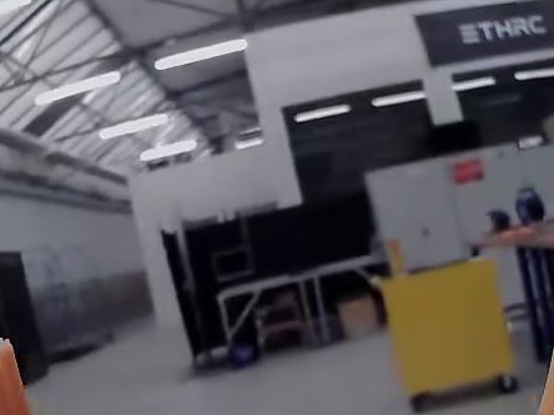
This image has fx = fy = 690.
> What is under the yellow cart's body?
Dark wheels
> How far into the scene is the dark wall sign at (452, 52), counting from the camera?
Relative to the camera, the dark wall sign at (452, 52) sits at a depth of 6.22 metres.
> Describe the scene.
This is a slightly blurry, tilted view of a large workshop or industrial hall with long bright lights under a sloped roof. A yellow cart on wheels stands on the right in front of grey cabinets, with a table frame further back. Orange gripper tips show at the lower edges of the photo.
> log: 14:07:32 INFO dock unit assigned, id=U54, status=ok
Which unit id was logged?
The logged unit id is U54.
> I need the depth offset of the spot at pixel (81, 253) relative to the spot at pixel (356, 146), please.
Subtracting the depth of the spot at pixel (356, 146) from that of the spot at pixel (81, 253) gives 2.07 metres.
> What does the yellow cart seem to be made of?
It seems to be made of painted metal.
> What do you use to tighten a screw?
A screwdriver
